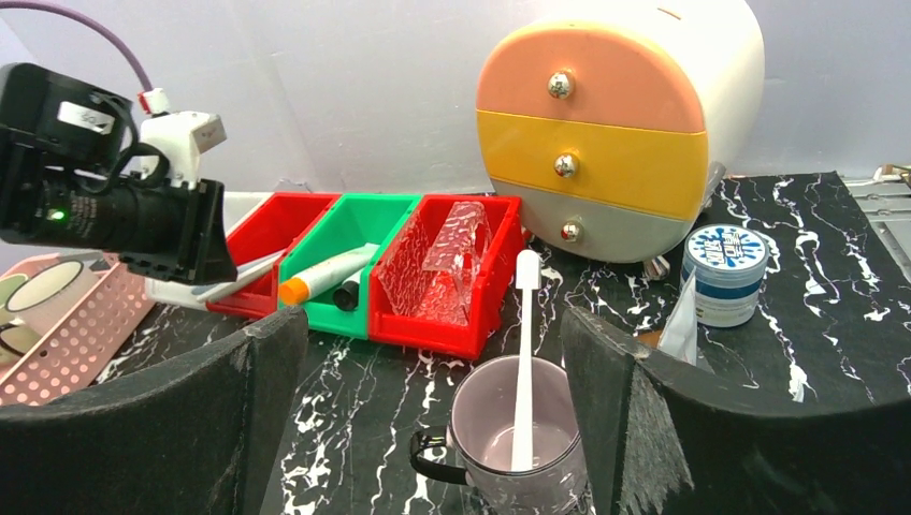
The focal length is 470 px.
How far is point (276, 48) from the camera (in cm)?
63.7
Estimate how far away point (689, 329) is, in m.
0.25
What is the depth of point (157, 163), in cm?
40.9
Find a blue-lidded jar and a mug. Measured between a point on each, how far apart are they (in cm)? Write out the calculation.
Blue-lidded jar: at (725, 251), depth ≈ 39.0 cm
Mug: at (541, 490), depth ≈ 28.4 cm
Difference across the image ≈ 23.0 cm
Depth difference = 39.0 - 28.4 = 10.6 cm
Total distance = √(difference across the image² + depth difference²) = √(23.0² + 10.6²) = 25.3 cm
